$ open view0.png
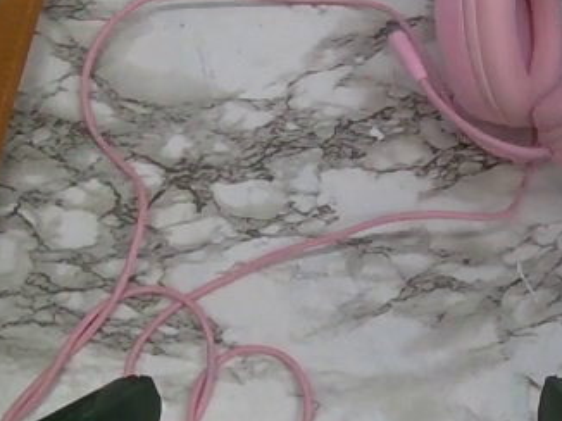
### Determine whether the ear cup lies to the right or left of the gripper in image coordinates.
right

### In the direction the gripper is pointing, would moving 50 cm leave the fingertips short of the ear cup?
no

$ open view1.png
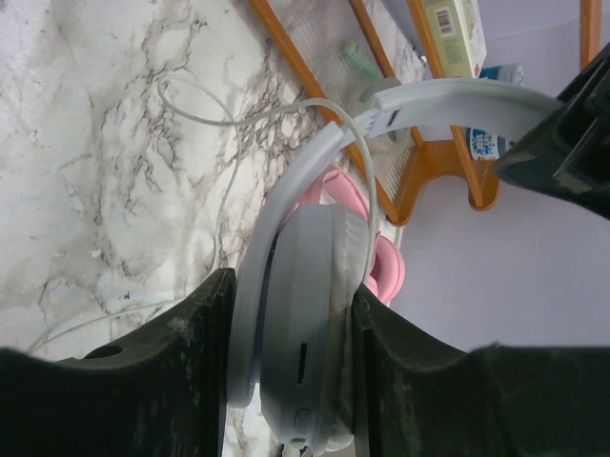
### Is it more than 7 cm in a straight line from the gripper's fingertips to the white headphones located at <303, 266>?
no

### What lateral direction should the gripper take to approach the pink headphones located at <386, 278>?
right

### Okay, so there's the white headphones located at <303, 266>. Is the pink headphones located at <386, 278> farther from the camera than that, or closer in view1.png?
farther

